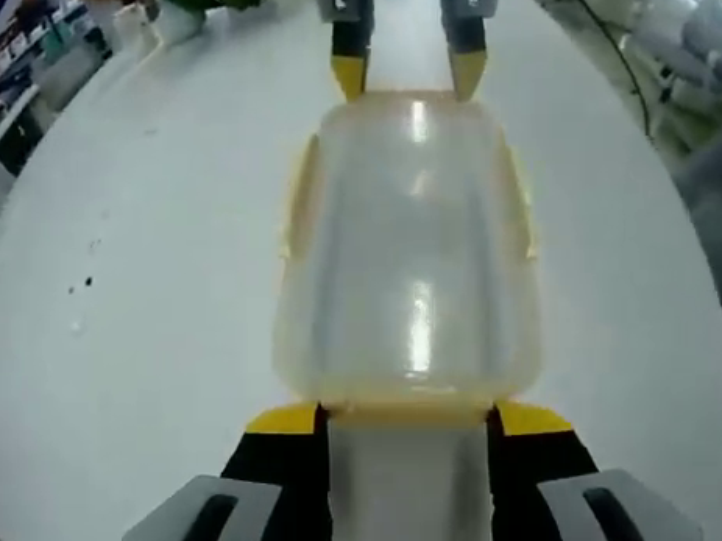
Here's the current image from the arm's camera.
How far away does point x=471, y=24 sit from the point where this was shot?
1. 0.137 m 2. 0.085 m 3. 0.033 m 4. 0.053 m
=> 1
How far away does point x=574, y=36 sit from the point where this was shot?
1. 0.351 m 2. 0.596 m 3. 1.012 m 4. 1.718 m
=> 4
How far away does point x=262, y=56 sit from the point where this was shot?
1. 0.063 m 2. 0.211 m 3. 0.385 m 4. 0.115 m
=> 3
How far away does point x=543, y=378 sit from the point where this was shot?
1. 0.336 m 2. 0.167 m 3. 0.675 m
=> 2
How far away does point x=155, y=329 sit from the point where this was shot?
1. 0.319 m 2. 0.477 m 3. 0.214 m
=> 3
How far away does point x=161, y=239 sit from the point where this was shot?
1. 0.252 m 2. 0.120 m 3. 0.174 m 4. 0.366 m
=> 1
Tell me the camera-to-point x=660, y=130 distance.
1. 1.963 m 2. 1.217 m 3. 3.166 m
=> 2
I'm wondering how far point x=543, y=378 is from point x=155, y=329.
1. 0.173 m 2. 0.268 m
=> 2
